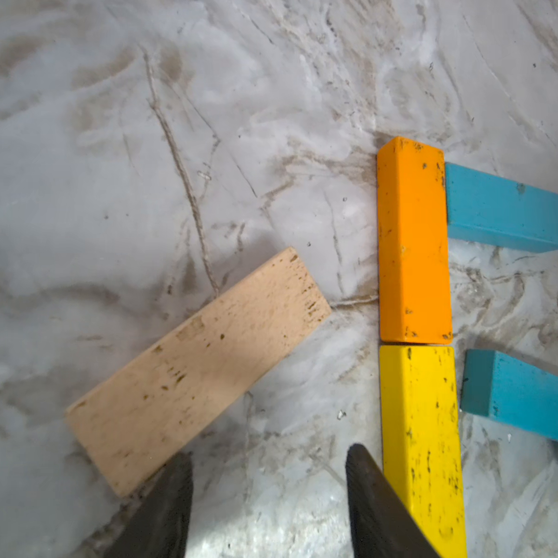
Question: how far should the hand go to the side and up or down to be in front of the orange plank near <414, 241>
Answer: 69 mm to the right, 43 mm up

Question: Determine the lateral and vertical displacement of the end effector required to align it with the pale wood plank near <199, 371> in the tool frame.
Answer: 19 mm to the left, 20 mm up

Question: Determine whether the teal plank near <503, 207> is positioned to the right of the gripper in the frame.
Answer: Yep

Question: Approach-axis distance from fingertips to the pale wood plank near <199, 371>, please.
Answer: 17 mm

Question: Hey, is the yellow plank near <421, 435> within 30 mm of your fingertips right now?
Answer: Nope

